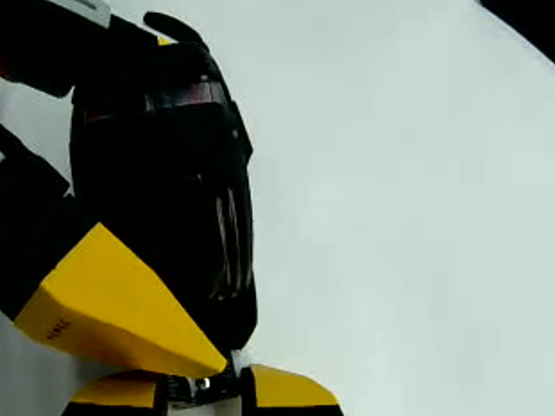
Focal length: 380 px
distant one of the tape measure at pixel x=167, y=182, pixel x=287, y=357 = pixel x=287, y=357
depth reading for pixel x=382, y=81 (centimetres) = 24
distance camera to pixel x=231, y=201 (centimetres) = 10
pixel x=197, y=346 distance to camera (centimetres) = 9
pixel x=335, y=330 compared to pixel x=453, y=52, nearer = pixel x=335, y=330
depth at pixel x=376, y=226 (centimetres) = 17
